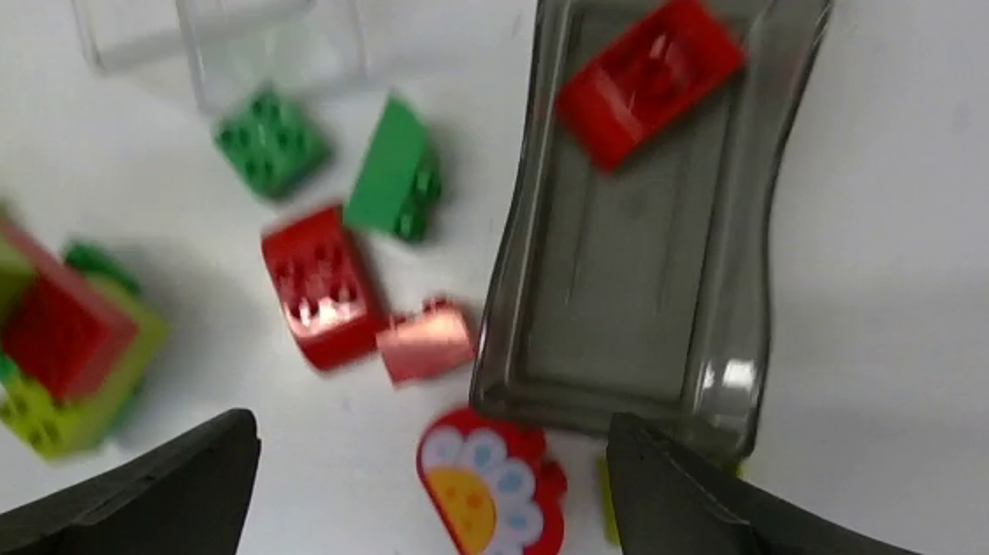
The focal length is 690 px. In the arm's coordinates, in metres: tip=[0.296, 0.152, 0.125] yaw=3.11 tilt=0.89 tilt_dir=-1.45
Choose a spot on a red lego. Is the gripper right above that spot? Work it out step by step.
Red lego: at (677, 55)
Spot straight below the gripper: (496, 392)
Offset right in the image: about 0.062 m
Offset up in the image: about 0.114 m
Image right, in the arm's axes = (cos(yaw), sin(yaw)) = (cos(3.11), sin(3.11)) = (-1.000, 0.032)
Image up, in the arm's axes = (-sin(yaw), cos(yaw)) = (-0.032, -1.000)
Move = offset right * image right + offset up * image up = 0.062 * (-1.000, 0.032) + 0.114 * (-0.032, -1.000) = (-0.066, -0.112) m
Target = tip + move = (0.296, 0.152) + (-0.066, -0.112) = (0.230, 0.040) m
Distance to move = sqrt((-0.066)^2 + (-0.112)^2) = 0.130 m
Lined up (within 0.02 m)? 0.130 >= 0.02, so no
